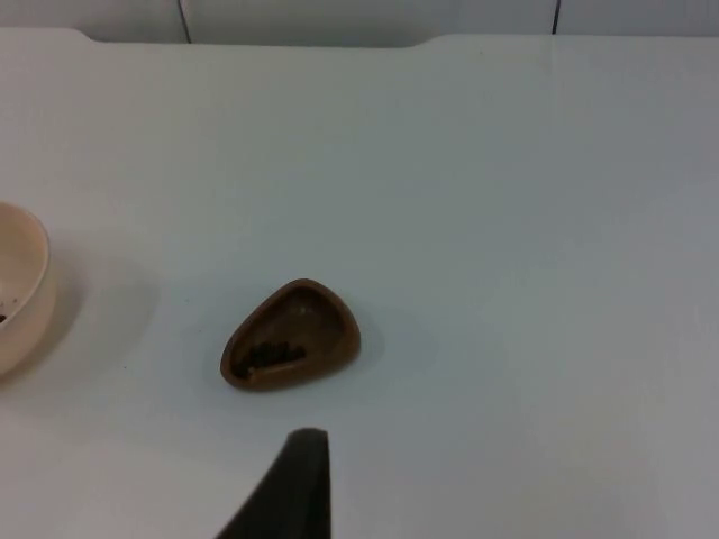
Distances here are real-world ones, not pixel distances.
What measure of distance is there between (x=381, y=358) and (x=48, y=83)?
490 mm

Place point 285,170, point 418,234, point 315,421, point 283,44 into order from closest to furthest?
point 315,421 < point 418,234 < point 285,170 < point 283,44

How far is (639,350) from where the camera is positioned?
0.457 metres

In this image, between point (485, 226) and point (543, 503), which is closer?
point (543, 503)

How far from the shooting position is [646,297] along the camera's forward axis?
485mm

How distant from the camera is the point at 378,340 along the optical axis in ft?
1.560

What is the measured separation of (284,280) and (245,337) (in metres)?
0.072

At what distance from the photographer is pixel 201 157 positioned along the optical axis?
0.618 metres

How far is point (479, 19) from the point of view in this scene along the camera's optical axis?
2.334ft

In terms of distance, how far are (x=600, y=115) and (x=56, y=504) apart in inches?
20.95

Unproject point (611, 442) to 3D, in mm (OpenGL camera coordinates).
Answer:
(153, -93, -416)

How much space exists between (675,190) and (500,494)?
30.3 cm

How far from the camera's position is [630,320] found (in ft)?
1.553

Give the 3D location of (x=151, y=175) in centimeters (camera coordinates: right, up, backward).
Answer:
(-18.2, 10.0, -60.6)

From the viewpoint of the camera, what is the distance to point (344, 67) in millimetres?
698

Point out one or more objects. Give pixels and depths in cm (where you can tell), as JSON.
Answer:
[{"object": "bowl", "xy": [19, 299]}, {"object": "cup", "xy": [292, 336], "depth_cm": 47.1}]

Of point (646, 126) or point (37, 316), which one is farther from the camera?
point (646, 126)

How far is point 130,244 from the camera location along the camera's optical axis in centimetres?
55.3
